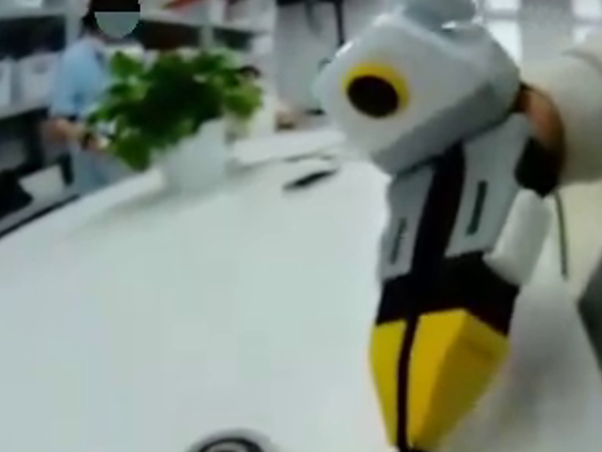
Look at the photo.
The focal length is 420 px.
How much distance separates the camera from the plant at (170, 107)?

0.742 metres

what's the real distance the plant at (170, 107) to the spot at pixel (508, 87)

0.693 metres

Say which is more distant from the camera: the spot at pixel (302, 152) or the spot at pixel (275, 227).

The spot at pixel (302, 152)

how far away is the spot at pixel (291, 89) from the camera in this shot

5.077 metres

Give me the depth of the spot at pixel (344, 186).

0.630 metres

Length of the straight line joining the spot at pixel (302, 152) and the spot at pixel (344, 186)?

0.471 metres

What's the z-distance of the spot at pixel (508, 87) from the camera?

0.156 metres

Between the spot at pixel (164, 415) and the spot at pixel (291, 89), how far is it?

5.198 metres

